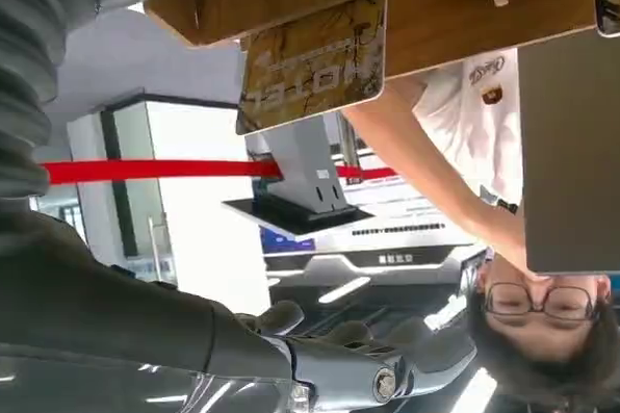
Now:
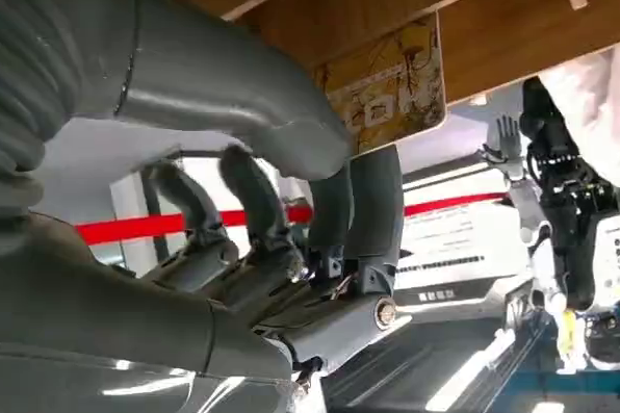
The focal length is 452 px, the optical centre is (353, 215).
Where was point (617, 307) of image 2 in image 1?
hidden
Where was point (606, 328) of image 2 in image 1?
hidden
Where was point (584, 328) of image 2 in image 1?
hidden
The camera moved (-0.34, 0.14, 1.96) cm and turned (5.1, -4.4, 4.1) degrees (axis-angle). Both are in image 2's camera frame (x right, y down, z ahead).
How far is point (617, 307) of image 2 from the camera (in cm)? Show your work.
In image 1: hidden, so can't triangulate
Depth ≈ 191.2 cm
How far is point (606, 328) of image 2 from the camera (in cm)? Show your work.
In image 1: hidden, so can't triangulate
Depth ≈ 190.3 cm
